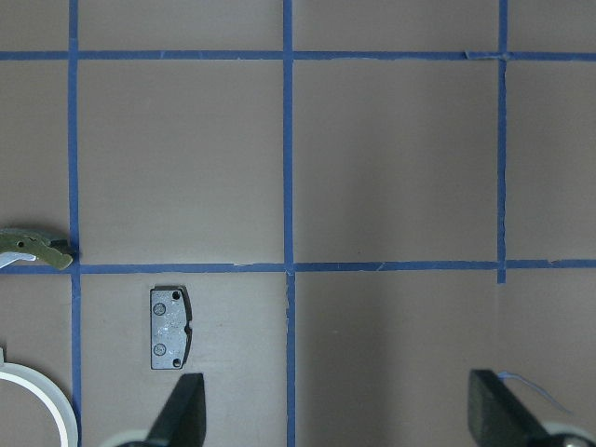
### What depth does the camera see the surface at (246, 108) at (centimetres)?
Roughly 48.3 cm.

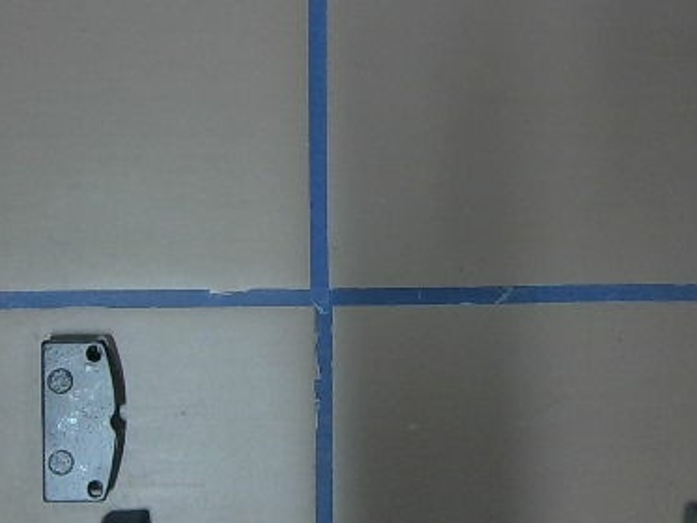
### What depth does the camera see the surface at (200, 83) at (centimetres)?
Roughly 47.8 cm.

